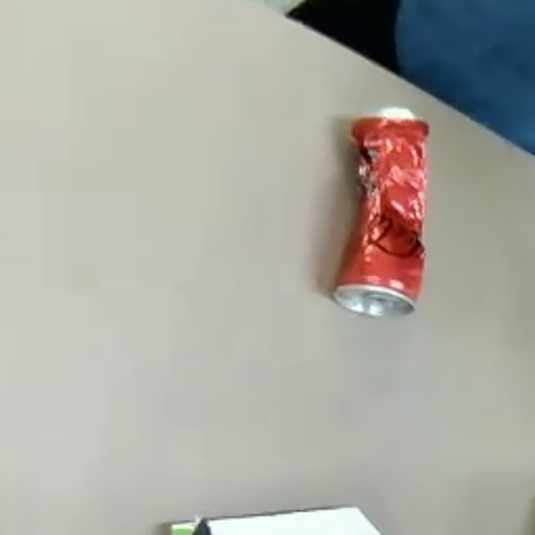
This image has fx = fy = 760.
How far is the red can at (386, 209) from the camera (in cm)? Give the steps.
True size ≈ 13.4 cm
Endpoints: (376, 313), (397, 110)
Apparent size = √((397 - 376)² + (313 - 110)²) = 204 px
Depth = focal length · true size / apparent size = 760 · 13.4 / 204 = 49.9 cm
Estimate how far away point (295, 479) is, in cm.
45.8
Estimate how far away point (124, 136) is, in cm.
38.7
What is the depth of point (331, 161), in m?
0.491
